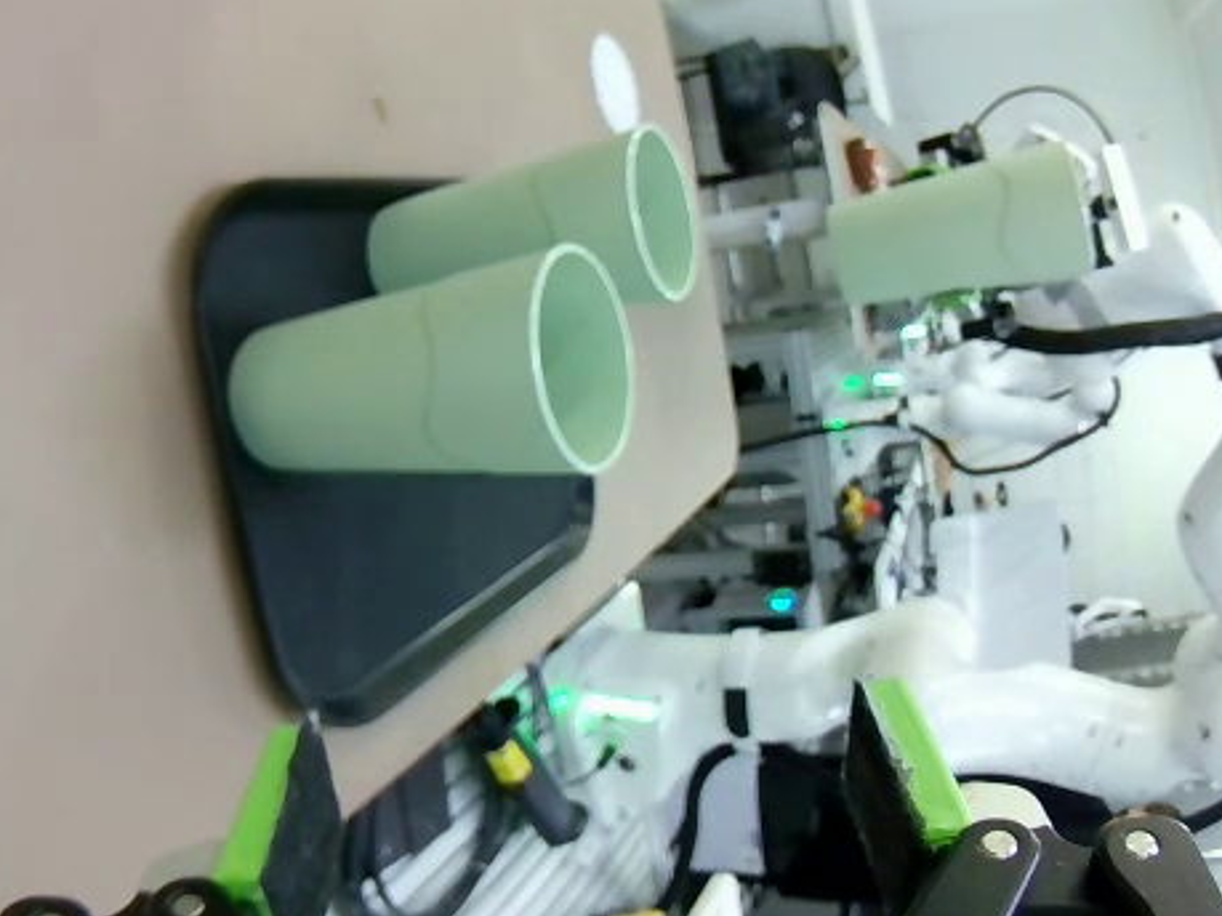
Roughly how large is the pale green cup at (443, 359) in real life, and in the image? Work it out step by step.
True size ≈ 17.3 cm
Edge pixels: (232, 359), (632, 359)
Size in the image = 632 − 232 = 400 px
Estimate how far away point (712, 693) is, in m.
0.890
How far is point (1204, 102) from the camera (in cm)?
382.3
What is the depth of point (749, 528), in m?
2.575
